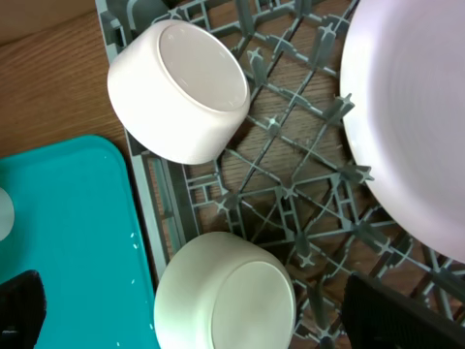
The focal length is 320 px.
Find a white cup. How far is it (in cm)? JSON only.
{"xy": [177, 82], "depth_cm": 20.9}
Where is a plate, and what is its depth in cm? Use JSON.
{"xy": [422, 78], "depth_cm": 22.8}
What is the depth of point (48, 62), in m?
0.40
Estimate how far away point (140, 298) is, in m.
0.36
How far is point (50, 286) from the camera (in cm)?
39.6
